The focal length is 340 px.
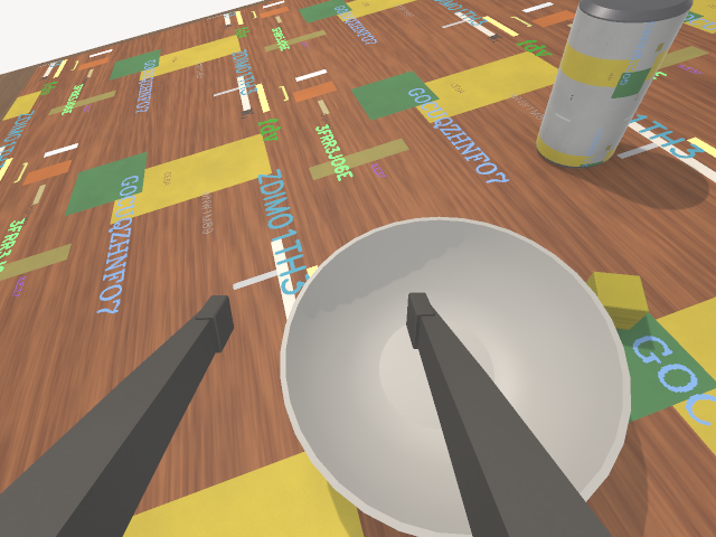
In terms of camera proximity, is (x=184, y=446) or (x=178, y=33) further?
(x=178, y=33)

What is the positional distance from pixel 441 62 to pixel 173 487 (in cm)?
54.0

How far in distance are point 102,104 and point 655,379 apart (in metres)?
0.755

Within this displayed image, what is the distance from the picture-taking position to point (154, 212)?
1.199ft

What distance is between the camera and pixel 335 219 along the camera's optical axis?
32.0cm

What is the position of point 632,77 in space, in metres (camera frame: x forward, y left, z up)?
(0.244, -0.196, 0.136)

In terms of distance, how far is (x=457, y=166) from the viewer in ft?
1.112

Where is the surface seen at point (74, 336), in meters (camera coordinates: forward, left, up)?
(0.284, 0.236, -0.056)

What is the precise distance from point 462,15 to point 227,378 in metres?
0.631

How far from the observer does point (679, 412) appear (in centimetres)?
19.1

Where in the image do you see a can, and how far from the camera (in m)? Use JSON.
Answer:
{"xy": [605, 76], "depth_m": 0.247}

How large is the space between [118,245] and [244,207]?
0.429 ft

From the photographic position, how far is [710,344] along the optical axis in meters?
0.210

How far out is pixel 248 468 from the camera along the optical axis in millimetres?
206

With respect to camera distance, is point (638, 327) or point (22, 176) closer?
point (638, 327)

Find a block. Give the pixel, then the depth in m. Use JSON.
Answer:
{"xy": [620, 297], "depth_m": 0.209}

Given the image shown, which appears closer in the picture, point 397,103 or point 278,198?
point 278,198

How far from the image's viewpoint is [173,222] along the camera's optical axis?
35.1 cm

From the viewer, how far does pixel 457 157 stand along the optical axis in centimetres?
34.7

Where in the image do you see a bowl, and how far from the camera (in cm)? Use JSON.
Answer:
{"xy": [383, 384], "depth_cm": 22.0}
